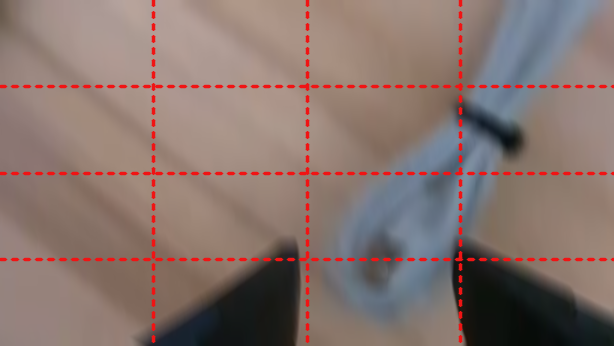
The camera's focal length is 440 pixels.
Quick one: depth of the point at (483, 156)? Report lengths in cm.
Roughly 10.9 centimeters.
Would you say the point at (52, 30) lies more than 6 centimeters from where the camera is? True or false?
True.
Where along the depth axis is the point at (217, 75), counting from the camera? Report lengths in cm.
Roughly 13.3 centimeters.
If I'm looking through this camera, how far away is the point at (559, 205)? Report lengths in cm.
Roughly 11.9 centimeters.
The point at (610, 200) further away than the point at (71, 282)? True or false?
False.
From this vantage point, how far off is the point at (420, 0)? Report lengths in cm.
Roughly 12.1 centimeters.
